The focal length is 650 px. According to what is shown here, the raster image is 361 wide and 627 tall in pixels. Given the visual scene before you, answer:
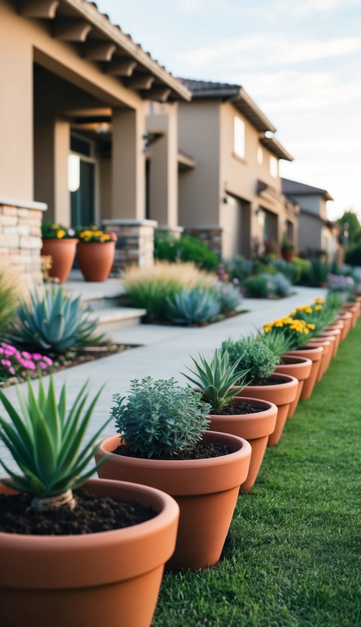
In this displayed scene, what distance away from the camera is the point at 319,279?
24.6 m

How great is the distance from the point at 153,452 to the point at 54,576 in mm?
1006

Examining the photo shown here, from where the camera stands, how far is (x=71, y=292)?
28.2 feet

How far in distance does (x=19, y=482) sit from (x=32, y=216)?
23.6 feet

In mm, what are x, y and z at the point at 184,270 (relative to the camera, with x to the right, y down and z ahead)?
(66, -806, 12203)

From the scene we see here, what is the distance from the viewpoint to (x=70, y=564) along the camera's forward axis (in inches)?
72.4

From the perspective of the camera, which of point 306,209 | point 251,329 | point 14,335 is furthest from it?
point 306,209

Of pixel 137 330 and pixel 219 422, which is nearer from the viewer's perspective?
pixel 219 422

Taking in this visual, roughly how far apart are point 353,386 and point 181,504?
519 cm

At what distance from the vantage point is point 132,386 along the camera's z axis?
303cm

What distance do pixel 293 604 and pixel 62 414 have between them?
1.17 metres

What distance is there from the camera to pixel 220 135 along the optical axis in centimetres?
1944

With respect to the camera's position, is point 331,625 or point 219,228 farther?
point 219,228

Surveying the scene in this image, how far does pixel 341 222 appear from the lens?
73312 mm

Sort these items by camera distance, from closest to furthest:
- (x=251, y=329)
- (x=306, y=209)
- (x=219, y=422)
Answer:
1. (x=219, y=422)
2. (x=251, y=329)
3. (x=306, y=209)

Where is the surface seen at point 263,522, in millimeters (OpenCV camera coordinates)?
(428, 1070, 3318)

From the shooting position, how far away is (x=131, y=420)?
2.88m

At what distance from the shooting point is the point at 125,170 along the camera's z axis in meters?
12.9

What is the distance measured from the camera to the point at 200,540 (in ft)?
8.95

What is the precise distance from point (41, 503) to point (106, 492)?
12.6 inches

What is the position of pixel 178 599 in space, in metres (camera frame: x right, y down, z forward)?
(-0.01, 1.11, 2.52)

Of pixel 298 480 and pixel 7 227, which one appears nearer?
pixel 298 480

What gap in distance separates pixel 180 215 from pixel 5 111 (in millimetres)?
11870
